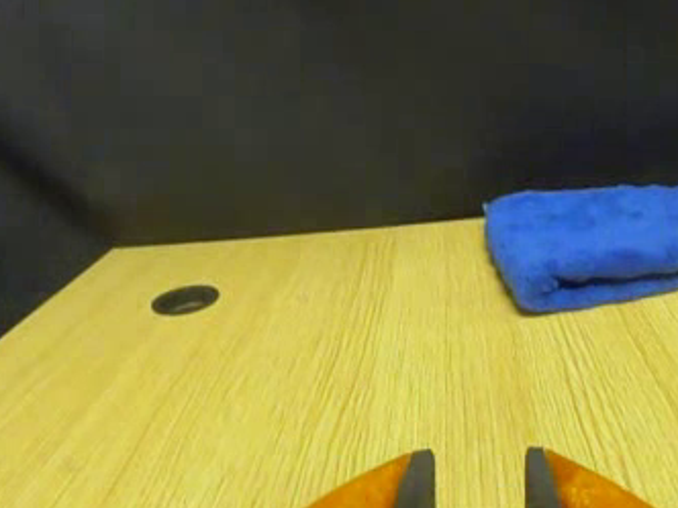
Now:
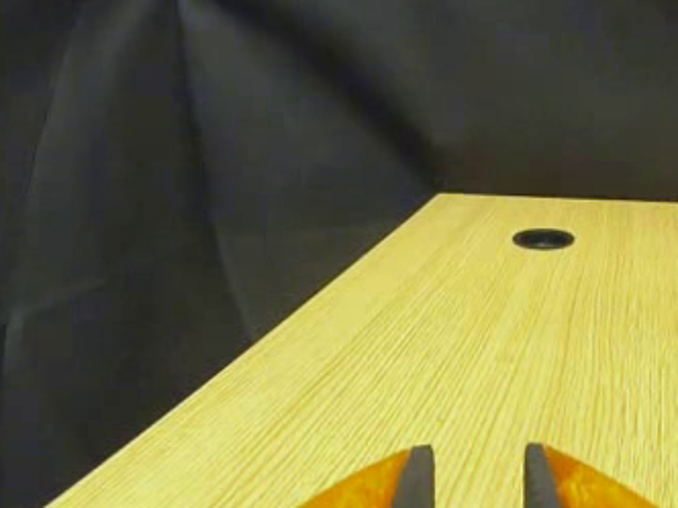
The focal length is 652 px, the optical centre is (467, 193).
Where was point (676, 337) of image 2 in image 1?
[266, 427]
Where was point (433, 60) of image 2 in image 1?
[62, 106]
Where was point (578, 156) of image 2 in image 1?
[245, 189]
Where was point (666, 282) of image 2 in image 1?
[295, 344]
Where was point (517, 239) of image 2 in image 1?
[157, 304]
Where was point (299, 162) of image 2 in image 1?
out of view
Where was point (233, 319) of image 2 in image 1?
out of view
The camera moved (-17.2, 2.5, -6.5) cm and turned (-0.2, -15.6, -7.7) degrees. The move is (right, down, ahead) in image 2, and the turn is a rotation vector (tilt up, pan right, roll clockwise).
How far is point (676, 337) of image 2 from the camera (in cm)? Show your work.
In image 1: (266, 427)
Lens distortion: too large to triangulate
Depth by eye ~ 40.0 cm
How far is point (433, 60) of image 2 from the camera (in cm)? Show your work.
In image 1: (62, 106)
Lens distortion: too large to triangulate
Depth by eye ~ 66.3 cm
